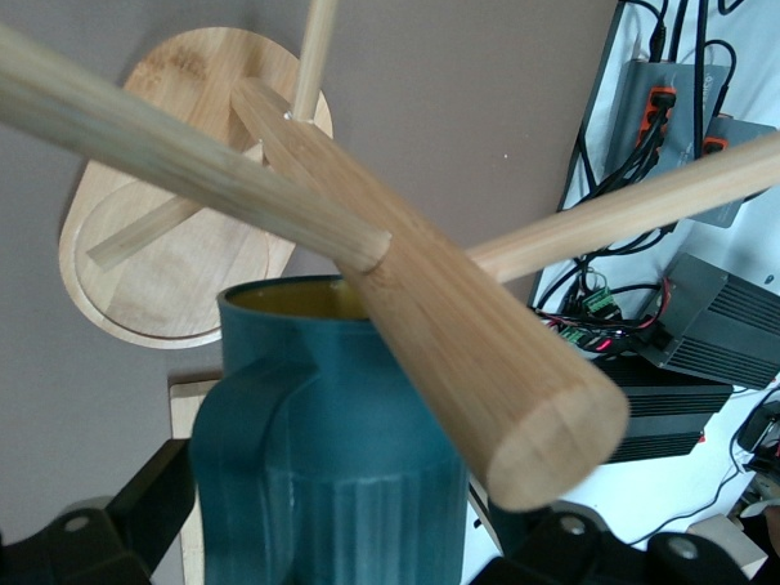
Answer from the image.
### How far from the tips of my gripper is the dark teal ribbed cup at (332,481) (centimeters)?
My estimate: 5.2 centimeters.

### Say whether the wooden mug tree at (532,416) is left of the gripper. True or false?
false

